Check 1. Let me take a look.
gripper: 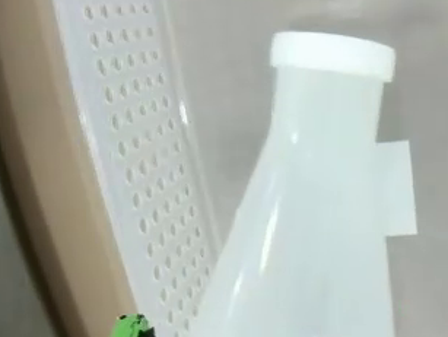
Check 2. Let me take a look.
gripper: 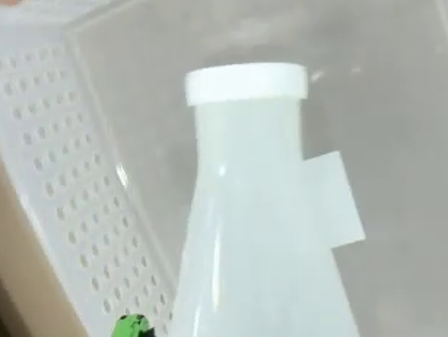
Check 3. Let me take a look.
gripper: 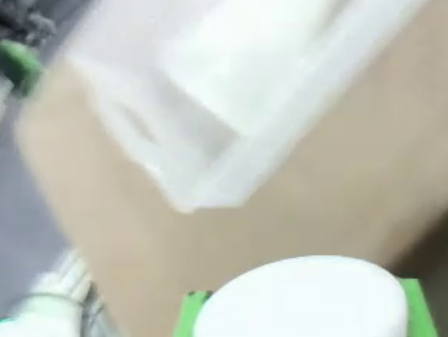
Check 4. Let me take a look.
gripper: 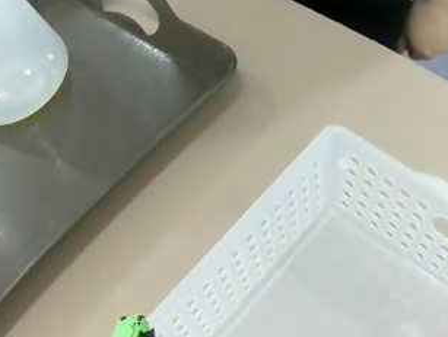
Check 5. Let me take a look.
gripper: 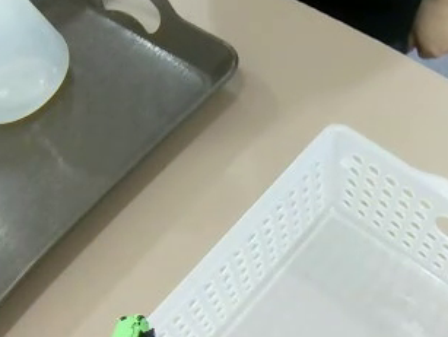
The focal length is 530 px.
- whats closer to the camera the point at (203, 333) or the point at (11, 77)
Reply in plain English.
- The point at (203, 333) is the nearer one.
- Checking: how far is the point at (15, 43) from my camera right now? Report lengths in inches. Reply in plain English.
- Somewhere near 15.0 inches.
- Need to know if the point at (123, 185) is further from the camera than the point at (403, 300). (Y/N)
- Y.
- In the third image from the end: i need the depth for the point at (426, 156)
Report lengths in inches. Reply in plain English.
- 14.1 inches or so.
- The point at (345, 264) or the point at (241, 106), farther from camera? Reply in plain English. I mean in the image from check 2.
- It would be the point at (345, 264).
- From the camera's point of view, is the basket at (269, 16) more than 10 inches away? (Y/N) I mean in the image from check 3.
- Y.
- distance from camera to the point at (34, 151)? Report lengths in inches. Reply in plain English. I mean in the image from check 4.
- Maybe 16.2 inches.
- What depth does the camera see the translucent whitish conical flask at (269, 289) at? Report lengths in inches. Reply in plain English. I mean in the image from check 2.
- Its depth is about 8.6 inches.
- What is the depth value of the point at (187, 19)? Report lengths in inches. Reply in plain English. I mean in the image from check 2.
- The point at (187, 19) sits about 10.3 inches away.
